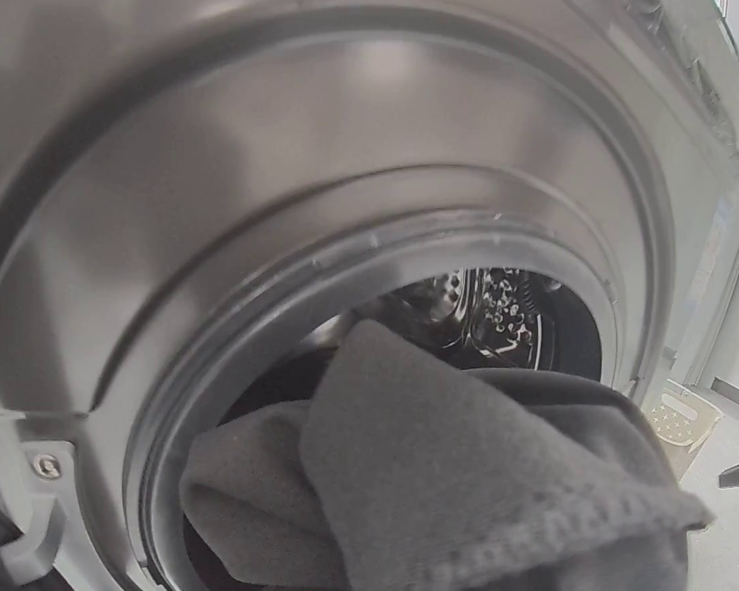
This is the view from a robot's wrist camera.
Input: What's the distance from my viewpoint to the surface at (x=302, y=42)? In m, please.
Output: Maybe 0.083 m.
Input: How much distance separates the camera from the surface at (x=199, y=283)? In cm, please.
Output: Close to 9.9 cm.
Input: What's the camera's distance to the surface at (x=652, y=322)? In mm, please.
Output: Maybe 217 mm.
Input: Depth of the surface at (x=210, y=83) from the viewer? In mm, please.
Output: Estimated at 80 mm.
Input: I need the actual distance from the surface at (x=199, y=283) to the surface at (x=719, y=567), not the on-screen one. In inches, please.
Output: It comes to 45.1 in.
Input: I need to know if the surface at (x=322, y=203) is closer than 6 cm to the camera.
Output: no
